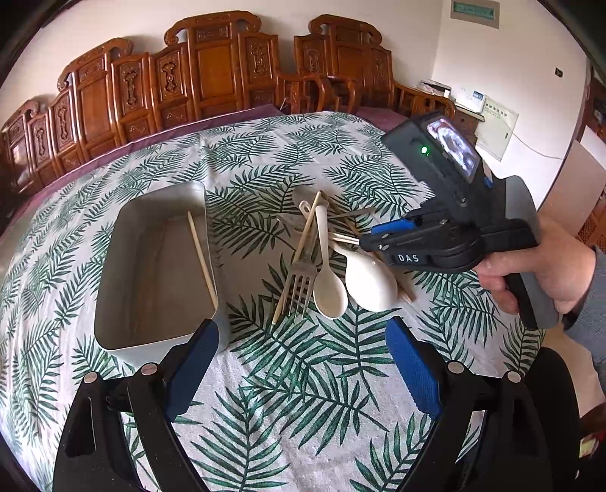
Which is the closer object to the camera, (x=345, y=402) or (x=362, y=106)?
(x=345, y=402)

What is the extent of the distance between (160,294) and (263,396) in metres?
0.150

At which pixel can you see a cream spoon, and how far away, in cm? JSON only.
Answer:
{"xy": [330, 291], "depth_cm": 22.9}

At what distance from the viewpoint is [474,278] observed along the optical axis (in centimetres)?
24.9

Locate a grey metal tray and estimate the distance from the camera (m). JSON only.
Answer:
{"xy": [125, 265], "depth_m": 0.216}

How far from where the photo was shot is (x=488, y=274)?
4.94 inches

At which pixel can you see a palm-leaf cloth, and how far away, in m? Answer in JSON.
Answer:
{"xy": [284, 416], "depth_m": 0.152}

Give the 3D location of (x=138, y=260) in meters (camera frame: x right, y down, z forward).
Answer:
(-0.206, 0.004, 0.240)

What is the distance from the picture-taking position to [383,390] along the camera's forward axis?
167 millimetres

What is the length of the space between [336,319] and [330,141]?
0.426 metres

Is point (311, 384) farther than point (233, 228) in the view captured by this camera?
No

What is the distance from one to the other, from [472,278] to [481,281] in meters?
0.122

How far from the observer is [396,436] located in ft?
0.454

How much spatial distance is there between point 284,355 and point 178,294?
5.00 inches

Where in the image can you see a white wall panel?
[492,125]

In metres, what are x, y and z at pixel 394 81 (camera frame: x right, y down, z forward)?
(0.623, -1.194, 1.153)

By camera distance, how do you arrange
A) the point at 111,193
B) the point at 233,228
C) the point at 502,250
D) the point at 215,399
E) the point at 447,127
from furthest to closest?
1. the point at 111,193
2. the point at 233,228
3. the point at 215,399
4. the point at 447,127
5. the point at 502,250

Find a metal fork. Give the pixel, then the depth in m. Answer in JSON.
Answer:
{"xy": [301, 276], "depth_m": 0.230}

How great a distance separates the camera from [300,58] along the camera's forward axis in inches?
37.68

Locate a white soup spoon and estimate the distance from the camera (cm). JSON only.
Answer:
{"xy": [369, 280], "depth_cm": 20.9}

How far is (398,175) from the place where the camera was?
402 millimetres

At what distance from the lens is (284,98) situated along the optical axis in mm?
978

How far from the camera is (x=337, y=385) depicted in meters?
0.172
